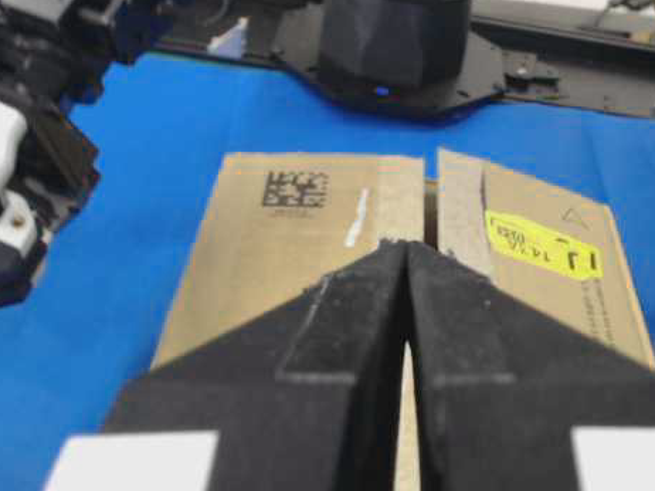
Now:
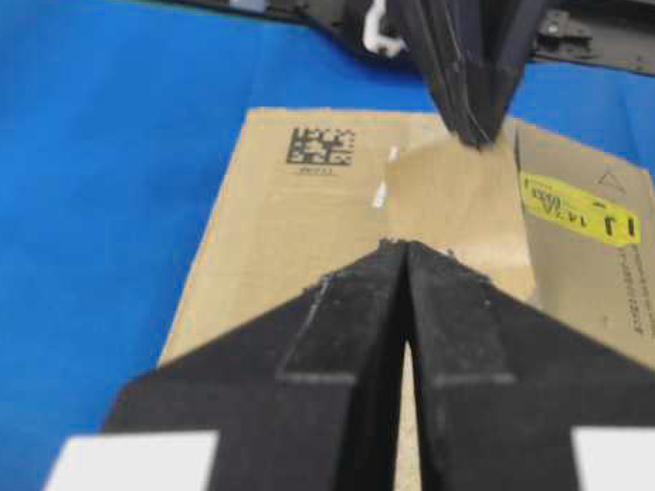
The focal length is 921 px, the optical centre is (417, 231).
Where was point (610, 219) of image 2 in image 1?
[573, 254]
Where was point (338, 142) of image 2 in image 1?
[311, 185]
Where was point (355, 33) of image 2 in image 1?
[330, 77]
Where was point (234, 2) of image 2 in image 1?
[211, 49]
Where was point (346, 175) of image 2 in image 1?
[320, 216]
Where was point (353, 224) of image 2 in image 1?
[326, 264]
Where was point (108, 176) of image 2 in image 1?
[89, 221]
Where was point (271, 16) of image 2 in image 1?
[248, 62]
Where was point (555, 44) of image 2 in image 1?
[523, 86]
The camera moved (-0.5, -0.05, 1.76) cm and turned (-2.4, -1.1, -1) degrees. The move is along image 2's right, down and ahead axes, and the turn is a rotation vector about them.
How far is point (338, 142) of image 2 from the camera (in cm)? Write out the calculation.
Same point in image 1: (311, 185)
Lens distortion: small
Without the rotation = (311, 185) rotated by (2.4, 1.1, 1) degrees = (330, 145)
Parallax in x = 330 - 338 = -8 px, too small to triangulate
Estimated depth ≈ 43.9 cm
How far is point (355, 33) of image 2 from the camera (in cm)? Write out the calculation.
Same point in image 1: (330, 77)
Lens distortion: small
Without the rotation = (330, 77) rotated by (2.4, 1.1, 1) degrees = (350, 36)
Parallax in x = 350 - 355 = -5 px, too small to triangulate
Estimated depth ≈ 75.6 cm
